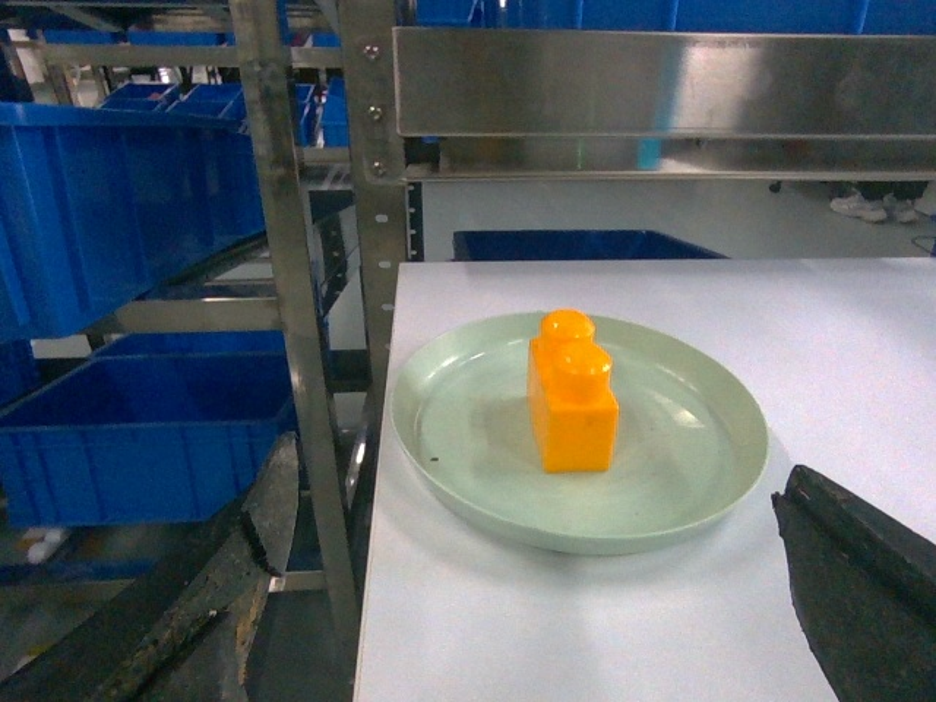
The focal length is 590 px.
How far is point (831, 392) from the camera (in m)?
0.346
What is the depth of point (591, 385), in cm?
25.5
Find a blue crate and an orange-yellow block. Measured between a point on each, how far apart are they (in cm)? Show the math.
Blue crate: at (202, 439), depth ≈ 83.5 cm
Orange-yellow block: at (574, 405), depth ≈ 25.8 cm
Offset in the image plane ≈ 44.6 cm
Depth offset = 83.5 − 25.8 = 57.7 cm
Straight-line distance = √(offset in the image plane² + depth offset²) = √(44.6² + 57.7²) = 72.9 cm
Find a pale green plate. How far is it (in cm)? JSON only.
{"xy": [691, 454], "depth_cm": 28.8}
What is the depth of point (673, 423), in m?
0.308
